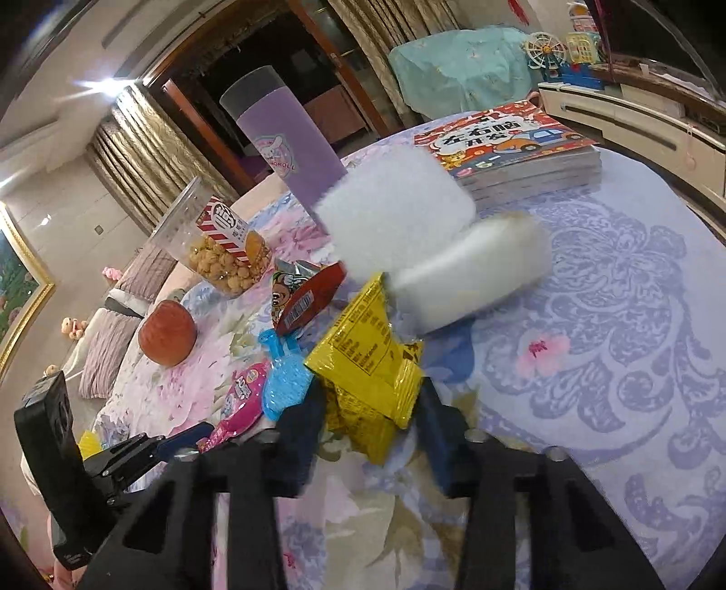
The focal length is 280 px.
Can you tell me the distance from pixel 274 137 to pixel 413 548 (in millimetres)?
307

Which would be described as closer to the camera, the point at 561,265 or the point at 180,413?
the point at 561,265

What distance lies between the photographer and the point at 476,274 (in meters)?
0.114

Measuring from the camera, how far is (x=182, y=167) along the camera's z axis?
1.873 m

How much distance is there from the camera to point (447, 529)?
0.079m

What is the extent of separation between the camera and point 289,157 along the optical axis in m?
0.229

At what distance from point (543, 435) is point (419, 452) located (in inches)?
2.06

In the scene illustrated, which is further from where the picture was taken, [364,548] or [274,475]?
[364,548]

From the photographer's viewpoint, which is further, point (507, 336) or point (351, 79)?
point (351, 79)

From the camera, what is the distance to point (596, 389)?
81 millimetres

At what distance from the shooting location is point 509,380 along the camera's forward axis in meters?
0.108

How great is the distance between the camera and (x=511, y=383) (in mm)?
106

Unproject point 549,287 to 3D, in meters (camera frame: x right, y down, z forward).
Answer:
(0.095, -0.013, 0.125)

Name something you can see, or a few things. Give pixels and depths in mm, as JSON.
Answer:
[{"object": "blue wrapper", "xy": [284, 377], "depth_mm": 157}, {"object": "red wrapper", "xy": [304, 295], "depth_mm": 192}, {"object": "crumpled yellow snack packet", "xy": [368, 359], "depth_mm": 112}, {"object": "white tissue pack", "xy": [468, 268], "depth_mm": 114}]

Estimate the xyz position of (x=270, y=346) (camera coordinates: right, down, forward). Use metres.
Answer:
(-0.073, 0.026, 0.199)

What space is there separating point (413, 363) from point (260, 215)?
1.827 ft

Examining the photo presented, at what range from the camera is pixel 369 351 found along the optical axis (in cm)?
11.2

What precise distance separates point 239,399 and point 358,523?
11.8 centimetres
